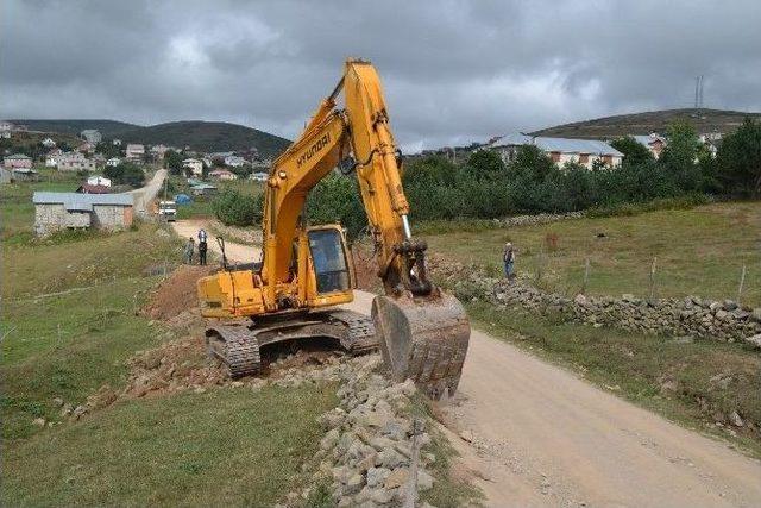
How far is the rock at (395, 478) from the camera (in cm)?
787.9
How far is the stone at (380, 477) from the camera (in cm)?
801.6
